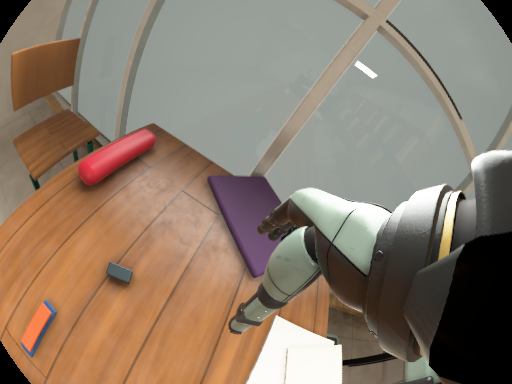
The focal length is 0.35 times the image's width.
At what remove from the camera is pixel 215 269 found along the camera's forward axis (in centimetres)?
35.9

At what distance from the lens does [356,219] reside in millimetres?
62

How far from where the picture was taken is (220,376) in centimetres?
19.6

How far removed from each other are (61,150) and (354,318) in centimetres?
266.4

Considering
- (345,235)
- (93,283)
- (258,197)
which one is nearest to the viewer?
(345,235)

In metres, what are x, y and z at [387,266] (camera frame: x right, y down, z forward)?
(0.035, 0.020, 0.036)

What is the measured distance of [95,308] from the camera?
0.168m

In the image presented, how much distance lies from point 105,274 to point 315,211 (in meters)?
0.363

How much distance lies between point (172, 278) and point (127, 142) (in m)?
0.361

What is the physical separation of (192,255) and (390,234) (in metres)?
0.379

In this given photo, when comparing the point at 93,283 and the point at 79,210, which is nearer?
the point at 93,283

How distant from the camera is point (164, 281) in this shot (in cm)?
28.2

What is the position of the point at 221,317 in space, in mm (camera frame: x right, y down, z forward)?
(-69, 250, 289)

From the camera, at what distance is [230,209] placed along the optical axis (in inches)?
18.60

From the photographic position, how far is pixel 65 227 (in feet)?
0.685

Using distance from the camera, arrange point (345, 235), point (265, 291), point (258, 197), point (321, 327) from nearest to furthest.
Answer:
point (345, 235), point (265, 291), point (321, 327), point (258, 197)

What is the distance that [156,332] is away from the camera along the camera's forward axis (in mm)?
207

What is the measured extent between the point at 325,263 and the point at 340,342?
6.003ft

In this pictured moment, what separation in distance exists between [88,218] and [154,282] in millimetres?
200

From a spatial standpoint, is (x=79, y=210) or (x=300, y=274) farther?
(x=79, y=210)

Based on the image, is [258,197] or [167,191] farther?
[258,197]

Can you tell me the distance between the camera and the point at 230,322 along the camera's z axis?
0.118 meters

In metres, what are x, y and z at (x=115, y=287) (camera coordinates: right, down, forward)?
(-0.253, 0.172, 0.218)
